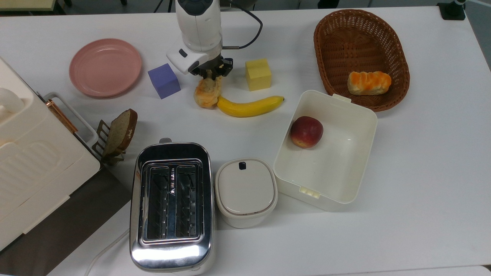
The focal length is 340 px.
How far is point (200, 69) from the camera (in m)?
0.877
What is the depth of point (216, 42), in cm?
72.9
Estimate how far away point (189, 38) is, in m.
0.697
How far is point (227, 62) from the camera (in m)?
0.868
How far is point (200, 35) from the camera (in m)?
0.674
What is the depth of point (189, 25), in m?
0.649
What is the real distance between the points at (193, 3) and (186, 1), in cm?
1.4
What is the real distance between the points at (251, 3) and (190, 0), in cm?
14.9
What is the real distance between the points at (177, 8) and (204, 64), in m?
0.191
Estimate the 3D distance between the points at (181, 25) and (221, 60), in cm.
19.0
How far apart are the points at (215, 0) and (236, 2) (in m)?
0.091
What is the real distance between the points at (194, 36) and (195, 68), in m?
0.238
